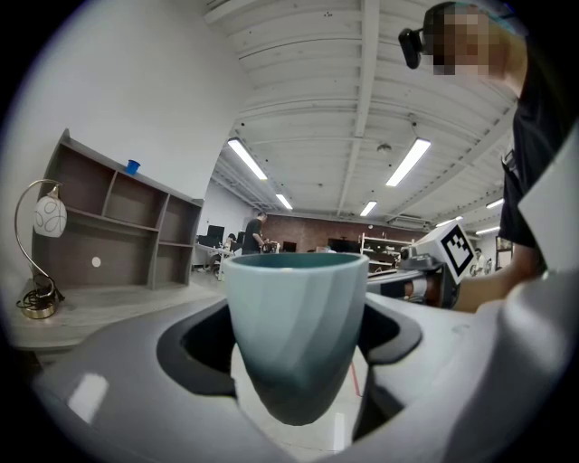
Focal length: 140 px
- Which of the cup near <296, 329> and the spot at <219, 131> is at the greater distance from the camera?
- The spot at <219, 131>.
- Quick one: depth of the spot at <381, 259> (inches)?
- 164.1 in.
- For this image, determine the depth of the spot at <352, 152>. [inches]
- 72.8 in.
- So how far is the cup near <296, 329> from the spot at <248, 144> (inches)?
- 105.8 in.
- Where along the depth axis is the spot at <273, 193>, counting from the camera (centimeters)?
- 451.0 cm.
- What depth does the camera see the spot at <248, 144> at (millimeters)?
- 2099 mm.
